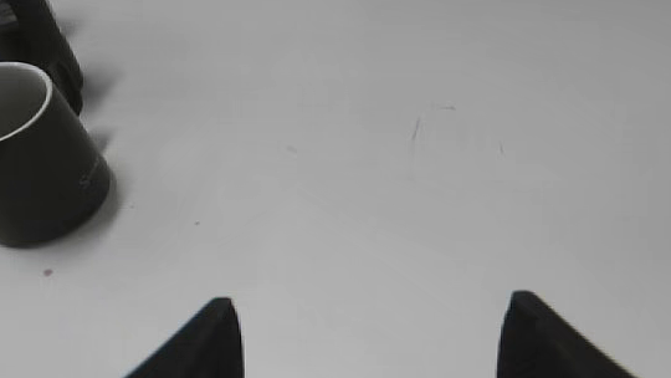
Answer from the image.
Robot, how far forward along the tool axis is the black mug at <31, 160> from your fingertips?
0.251m.

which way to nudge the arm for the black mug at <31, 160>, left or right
Left.

